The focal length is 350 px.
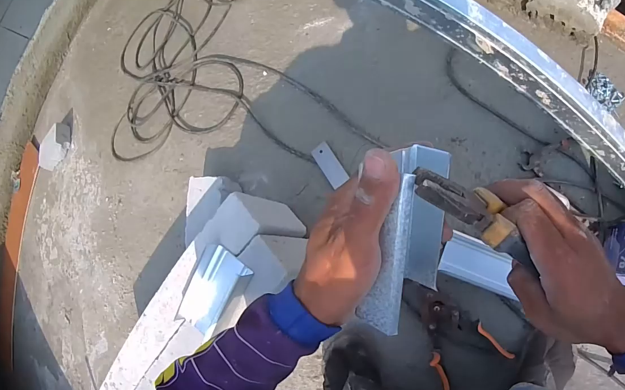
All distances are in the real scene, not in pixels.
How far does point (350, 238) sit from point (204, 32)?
2.792 feet

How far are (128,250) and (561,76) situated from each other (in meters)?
1.015

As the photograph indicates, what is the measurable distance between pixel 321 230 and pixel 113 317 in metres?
0.937

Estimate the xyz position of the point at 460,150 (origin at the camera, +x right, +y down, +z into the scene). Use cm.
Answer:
(26.8, -8.7, 59.7)

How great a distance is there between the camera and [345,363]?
574mm

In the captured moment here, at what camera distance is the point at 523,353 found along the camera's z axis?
0.484 m

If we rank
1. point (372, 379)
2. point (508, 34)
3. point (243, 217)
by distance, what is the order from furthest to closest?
1. point (372, 379)
2. point (243, 217)
3. point (508, 34)

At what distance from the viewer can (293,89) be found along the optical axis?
0.728 m

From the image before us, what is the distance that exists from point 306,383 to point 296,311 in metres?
0.506

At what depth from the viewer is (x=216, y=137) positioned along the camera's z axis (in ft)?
2.563

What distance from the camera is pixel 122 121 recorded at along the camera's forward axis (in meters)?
0.921

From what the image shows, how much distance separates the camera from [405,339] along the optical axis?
573 mm

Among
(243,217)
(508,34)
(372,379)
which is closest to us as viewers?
(508,34)

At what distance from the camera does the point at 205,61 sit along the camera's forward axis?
82.1 centimetres

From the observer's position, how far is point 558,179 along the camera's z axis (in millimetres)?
514

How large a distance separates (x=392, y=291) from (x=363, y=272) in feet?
0.127

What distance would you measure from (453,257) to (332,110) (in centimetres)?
37.0

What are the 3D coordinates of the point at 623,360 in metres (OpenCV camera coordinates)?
(0.241, 0.127, 0.167)

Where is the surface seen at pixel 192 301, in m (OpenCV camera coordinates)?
(-0.197, 0.161, 0.513)

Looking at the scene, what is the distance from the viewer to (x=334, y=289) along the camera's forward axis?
21.8 cm

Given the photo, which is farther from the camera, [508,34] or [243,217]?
[243,217]

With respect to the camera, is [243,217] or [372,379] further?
[372,379]
